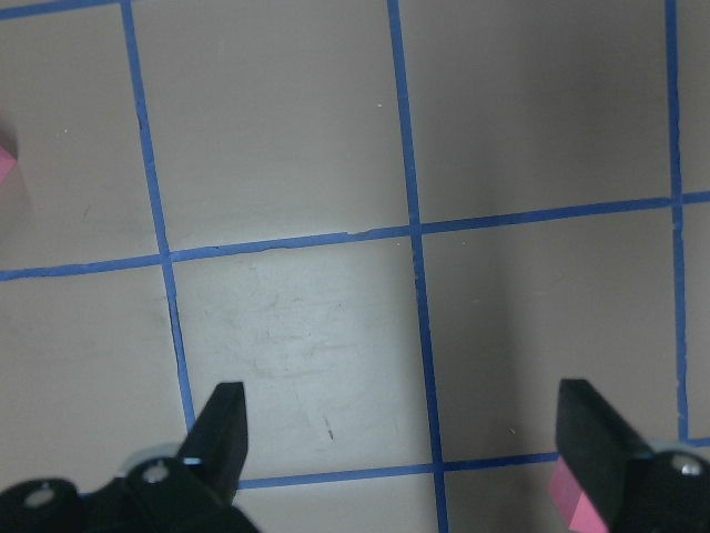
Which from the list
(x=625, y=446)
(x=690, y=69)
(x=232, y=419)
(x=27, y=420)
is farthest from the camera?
(x=27, y=420)

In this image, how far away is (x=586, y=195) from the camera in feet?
1.569

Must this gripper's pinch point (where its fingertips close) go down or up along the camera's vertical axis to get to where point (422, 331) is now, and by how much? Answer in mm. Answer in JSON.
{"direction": "down", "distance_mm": 26}

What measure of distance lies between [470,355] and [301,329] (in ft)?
0.545

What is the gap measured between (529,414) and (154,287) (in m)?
0.385

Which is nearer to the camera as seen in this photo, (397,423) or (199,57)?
(199,57)

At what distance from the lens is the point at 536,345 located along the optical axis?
0.499 metres

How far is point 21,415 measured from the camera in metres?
0.522

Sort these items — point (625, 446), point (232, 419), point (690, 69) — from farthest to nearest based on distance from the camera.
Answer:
1. point (690, 69)
2. point (232, 419)
3. point (625, 446)

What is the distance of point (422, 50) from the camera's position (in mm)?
465

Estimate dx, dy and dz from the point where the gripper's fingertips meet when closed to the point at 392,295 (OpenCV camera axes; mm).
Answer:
(15, -9, 337)

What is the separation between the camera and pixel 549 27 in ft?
1.506

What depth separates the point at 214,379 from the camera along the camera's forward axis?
512 mm

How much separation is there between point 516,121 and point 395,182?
0.401 feet

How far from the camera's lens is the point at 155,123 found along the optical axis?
0.480m

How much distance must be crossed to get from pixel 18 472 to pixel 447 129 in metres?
0.552

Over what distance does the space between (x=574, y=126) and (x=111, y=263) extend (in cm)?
45.2

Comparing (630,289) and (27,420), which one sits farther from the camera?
(27,420)

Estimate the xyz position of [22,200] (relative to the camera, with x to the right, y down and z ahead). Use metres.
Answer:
(-0.326, -0.061, 0.493)

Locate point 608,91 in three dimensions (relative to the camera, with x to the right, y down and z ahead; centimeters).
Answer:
(21.9, -15.5, 46.5)

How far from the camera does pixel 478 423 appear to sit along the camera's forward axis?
51.1 centimetres

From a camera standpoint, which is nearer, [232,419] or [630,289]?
[232,419]

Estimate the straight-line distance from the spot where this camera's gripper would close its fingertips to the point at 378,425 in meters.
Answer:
0.375

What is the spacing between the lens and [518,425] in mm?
510

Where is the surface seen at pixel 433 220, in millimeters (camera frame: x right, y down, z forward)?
(64, -41, 485)

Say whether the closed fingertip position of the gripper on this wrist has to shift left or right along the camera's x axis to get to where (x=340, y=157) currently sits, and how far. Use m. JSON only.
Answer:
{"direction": "left", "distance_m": 0.034}

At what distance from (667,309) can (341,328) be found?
1.017ft
